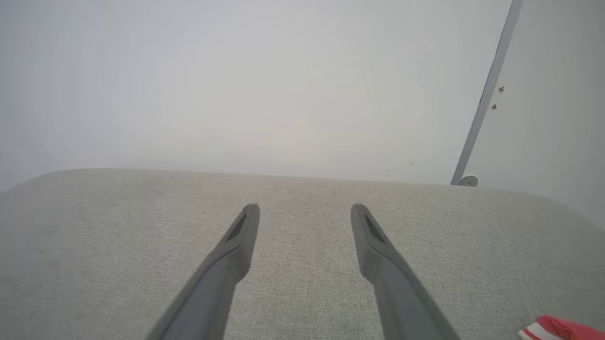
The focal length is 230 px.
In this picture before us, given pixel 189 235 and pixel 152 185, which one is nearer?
pixel 189 235

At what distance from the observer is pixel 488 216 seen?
0.311m

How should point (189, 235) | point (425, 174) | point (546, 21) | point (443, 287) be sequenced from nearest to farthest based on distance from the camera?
point (443, 287), point (189, 235), point (546, 21), point (425, 174)

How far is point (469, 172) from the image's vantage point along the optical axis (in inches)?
21.98

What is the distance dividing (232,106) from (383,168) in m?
0.390

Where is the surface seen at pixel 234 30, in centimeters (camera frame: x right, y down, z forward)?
(-13.0, -27.1, 45.3)

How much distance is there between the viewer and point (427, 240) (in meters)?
0.274

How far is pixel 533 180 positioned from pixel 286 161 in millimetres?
610

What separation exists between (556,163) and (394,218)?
521 millimetres

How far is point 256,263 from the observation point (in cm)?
24.8

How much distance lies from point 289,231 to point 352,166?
337mm

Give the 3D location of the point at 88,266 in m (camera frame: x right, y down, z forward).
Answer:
(-0.242, 0.112, 0.256)

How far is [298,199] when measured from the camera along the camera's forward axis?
1.142 feet

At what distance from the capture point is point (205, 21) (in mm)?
450

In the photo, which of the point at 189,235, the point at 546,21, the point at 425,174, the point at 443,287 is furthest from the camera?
the point at 425,174

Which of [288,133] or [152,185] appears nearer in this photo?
[152,185]

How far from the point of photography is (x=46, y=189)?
436 millimetres

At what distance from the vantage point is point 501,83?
0.444m

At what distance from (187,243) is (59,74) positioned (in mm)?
619

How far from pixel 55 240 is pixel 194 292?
1.252ft

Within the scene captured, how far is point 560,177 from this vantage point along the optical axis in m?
0.529

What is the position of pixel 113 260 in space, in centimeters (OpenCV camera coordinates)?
(-21.5, 10.6, 26.0)

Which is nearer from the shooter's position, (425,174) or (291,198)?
(291,198)
